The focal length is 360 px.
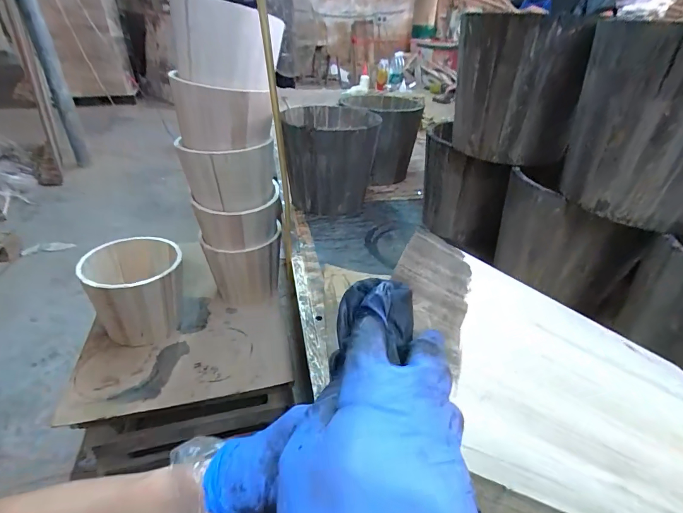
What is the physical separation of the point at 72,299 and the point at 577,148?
1864 mm

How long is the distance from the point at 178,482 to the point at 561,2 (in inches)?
70.66

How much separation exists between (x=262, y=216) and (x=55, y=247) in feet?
5.486

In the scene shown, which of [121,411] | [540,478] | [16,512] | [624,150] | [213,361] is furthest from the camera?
[213,361]

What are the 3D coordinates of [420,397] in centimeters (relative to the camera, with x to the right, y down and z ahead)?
(3.1, 5.5, 14.2)

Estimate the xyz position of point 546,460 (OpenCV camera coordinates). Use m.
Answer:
(0.109, 0.108, 0.192)

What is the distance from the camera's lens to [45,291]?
162.7cm

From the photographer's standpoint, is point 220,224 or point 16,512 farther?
point 220,224

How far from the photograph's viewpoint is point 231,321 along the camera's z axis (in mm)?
1016

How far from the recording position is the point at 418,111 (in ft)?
2.878

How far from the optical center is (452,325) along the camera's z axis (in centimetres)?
21.4

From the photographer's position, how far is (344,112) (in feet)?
2.842

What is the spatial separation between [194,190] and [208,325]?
0.371m

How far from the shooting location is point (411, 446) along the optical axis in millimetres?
134

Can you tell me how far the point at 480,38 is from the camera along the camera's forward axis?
48.5cm

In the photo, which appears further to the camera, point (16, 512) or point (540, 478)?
point (16, 512)

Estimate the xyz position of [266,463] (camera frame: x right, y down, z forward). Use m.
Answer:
(-0.045, 0.124, 0.217)

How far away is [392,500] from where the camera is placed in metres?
0.127

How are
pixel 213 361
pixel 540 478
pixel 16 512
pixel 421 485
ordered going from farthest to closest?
pixel 213 361
pixel 16 512
pixel 540 478
pixel 421 485

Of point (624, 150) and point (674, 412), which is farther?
point (624, 150)

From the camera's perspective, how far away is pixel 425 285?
0.225m

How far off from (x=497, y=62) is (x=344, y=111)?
43.7 cm

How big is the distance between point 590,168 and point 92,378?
1.030 m
